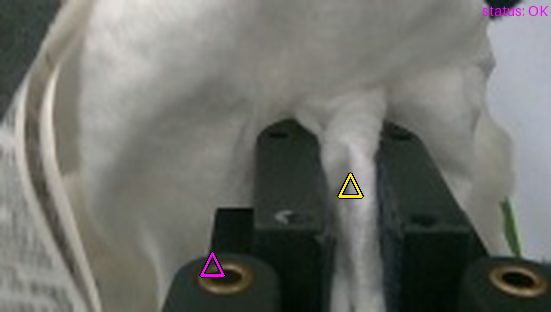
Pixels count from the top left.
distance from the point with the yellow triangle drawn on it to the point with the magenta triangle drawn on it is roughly 30 mm
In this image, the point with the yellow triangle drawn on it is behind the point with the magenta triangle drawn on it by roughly 23 mm.
